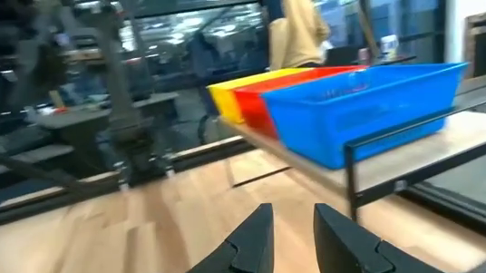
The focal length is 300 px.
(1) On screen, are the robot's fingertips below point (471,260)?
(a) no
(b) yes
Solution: a
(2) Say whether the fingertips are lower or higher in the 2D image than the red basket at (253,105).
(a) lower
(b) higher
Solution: a
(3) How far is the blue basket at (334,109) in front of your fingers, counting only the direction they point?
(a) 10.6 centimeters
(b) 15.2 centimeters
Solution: a
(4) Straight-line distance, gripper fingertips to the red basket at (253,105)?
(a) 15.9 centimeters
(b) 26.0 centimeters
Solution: b
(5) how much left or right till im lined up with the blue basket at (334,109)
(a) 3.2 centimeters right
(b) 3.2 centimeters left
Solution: a
